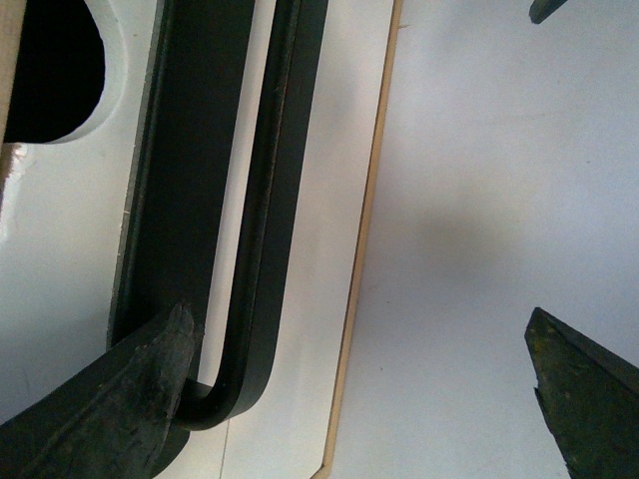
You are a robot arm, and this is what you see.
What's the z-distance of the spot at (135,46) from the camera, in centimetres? 9.1 centimetres
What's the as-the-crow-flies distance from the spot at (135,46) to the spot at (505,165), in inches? 7.6 inches
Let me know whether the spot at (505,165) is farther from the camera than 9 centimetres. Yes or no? yes
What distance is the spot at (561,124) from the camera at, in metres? 0.207 metres
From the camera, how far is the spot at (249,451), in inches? 6.4 inches
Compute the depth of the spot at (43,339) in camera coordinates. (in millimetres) 82 millimetres
